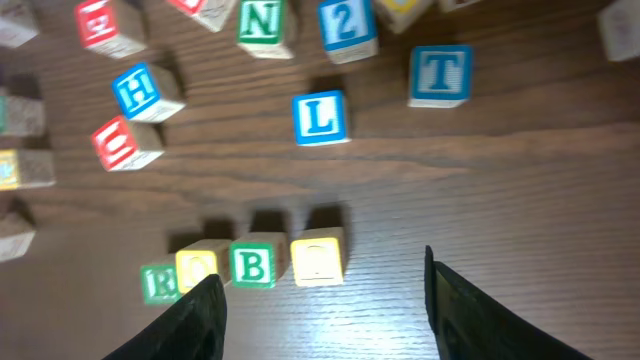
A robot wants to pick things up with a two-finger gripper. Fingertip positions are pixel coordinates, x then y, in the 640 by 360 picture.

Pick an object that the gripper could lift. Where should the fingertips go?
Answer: [[118, 111], [177, 148]]

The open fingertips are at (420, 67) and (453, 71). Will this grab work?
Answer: No

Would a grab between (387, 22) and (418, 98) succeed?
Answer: No

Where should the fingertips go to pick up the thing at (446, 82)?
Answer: [[391, 84], [479, 81]]

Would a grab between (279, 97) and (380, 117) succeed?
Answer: Yes

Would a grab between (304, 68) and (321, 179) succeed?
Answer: Yes

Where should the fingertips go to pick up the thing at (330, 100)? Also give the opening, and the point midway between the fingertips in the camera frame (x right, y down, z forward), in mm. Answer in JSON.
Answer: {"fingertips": [[288, 126], [366, 119]], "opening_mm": 53, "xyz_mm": [7, -38, 219]}

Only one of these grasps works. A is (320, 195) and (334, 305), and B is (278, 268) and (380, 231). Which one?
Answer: A

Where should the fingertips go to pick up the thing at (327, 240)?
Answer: [[317, 212], [329, 288]]

